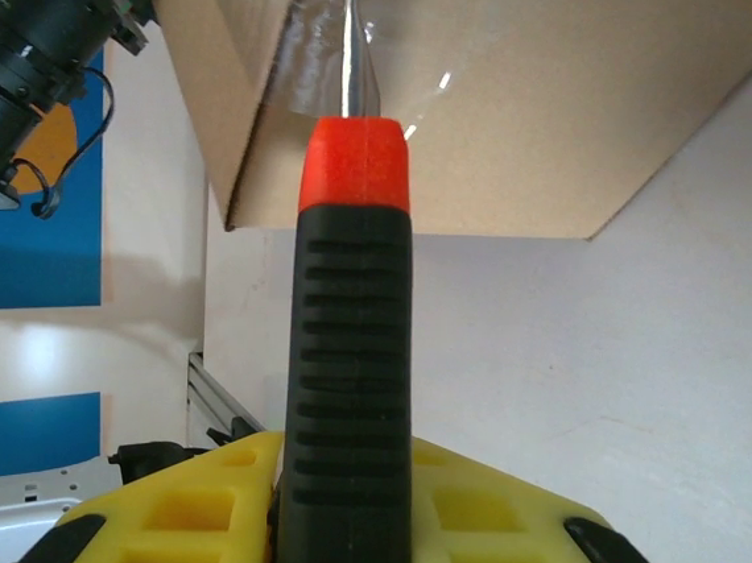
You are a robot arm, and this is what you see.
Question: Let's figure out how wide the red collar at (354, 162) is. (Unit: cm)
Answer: approximately 1.4 cm

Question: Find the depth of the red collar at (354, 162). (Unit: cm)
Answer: approximately 6.7 cm

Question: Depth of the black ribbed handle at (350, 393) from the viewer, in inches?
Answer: approximately 2.3 in

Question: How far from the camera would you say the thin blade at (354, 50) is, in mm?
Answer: approximately 79 mm

